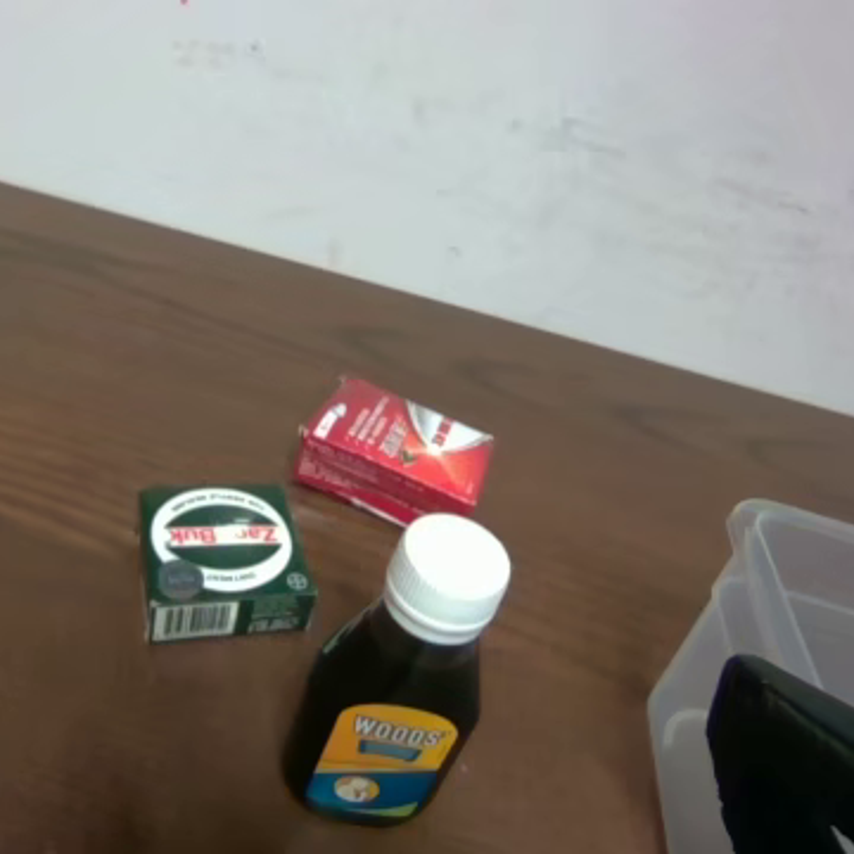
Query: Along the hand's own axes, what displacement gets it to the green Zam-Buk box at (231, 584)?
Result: 36 mm to the left, 107 mm down, 162 mm forward
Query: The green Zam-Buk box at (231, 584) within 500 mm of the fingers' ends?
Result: yes
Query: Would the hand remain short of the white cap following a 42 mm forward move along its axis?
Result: yes
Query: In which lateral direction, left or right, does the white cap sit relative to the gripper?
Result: right
